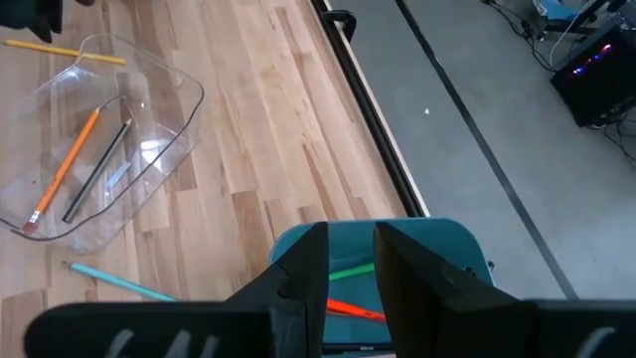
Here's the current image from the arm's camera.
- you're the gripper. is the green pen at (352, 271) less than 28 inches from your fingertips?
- Yes
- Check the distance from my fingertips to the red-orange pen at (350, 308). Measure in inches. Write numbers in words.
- Fifteen inches
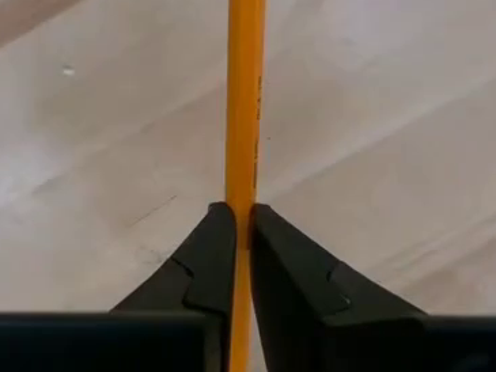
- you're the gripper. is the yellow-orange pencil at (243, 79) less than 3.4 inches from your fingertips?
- Yes
